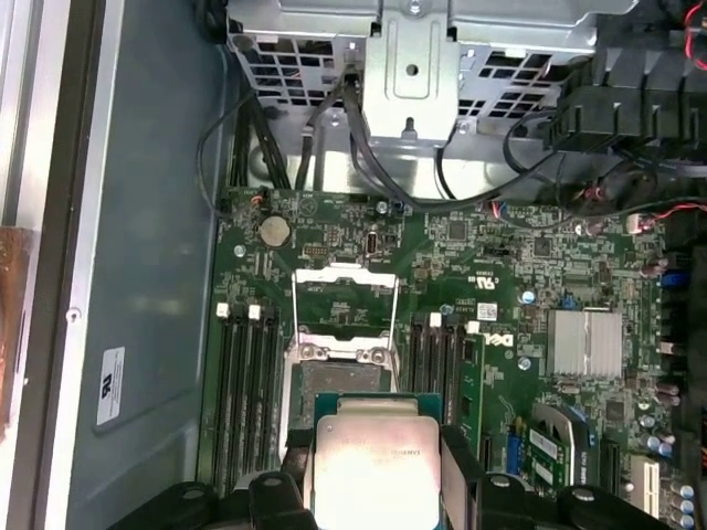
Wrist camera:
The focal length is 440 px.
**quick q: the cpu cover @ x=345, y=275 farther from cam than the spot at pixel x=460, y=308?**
Nope.

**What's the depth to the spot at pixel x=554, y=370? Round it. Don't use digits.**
Twenty-eight centimetres.

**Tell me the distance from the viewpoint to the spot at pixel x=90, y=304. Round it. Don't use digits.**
Fifteen centimetres.

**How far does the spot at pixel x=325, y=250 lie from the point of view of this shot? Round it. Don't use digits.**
Thirty centimetres.

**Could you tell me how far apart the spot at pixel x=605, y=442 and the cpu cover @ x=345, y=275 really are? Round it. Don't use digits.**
Twenty-one centimetres.

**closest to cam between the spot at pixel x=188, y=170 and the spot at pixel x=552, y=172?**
The spot at pixel x=188, y=170.

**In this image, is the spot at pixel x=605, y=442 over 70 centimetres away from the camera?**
Nope.

